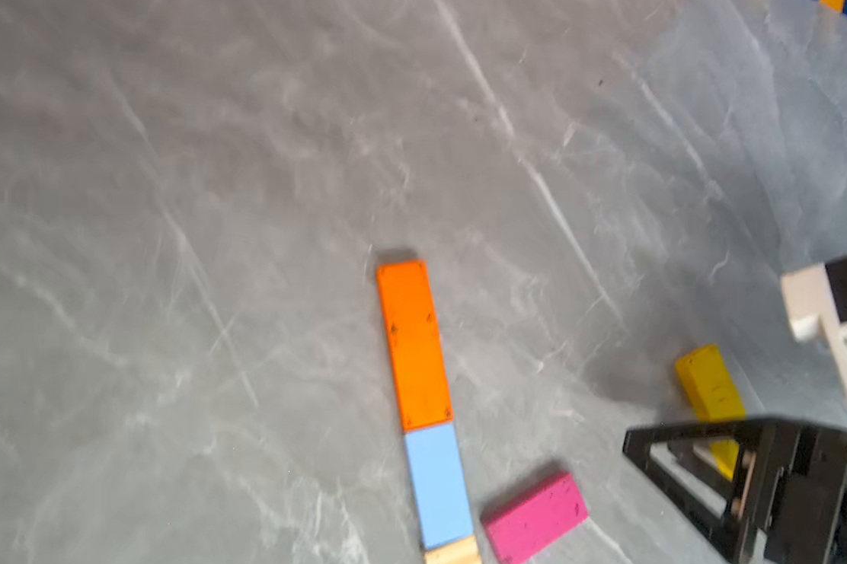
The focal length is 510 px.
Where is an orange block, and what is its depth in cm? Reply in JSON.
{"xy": [407, 304], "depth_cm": 29.2}
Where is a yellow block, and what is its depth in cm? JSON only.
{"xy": [701, 368], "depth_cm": 34.9}
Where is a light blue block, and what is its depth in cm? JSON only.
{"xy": [433, 447], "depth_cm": 28.7}
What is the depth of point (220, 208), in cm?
28.2
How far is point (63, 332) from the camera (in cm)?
25.3
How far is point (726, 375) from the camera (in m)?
0.354
